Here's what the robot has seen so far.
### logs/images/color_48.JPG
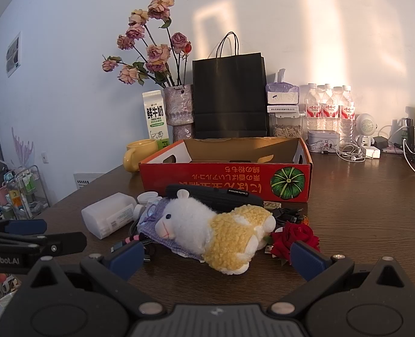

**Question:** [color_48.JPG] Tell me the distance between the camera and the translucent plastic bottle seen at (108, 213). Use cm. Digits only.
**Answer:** 32.8

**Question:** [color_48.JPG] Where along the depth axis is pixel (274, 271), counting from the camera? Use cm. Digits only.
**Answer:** 22.7

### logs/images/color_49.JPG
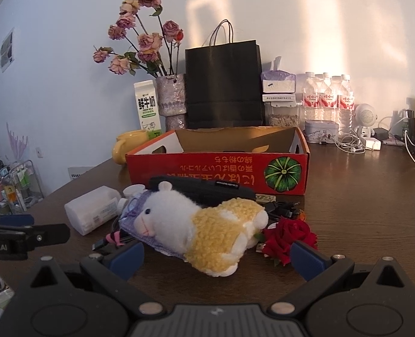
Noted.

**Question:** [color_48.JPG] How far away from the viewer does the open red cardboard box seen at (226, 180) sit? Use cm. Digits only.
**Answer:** 39.3

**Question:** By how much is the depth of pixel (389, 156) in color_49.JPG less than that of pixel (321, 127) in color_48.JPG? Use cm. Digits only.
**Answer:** 22.6

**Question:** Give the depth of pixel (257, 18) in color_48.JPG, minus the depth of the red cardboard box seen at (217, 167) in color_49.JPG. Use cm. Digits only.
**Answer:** 33.8

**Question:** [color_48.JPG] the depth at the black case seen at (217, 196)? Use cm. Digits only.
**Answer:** 31.5

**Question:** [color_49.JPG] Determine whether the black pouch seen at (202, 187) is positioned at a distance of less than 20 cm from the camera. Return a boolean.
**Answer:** False

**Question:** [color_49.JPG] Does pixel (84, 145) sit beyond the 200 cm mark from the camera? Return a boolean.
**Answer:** False

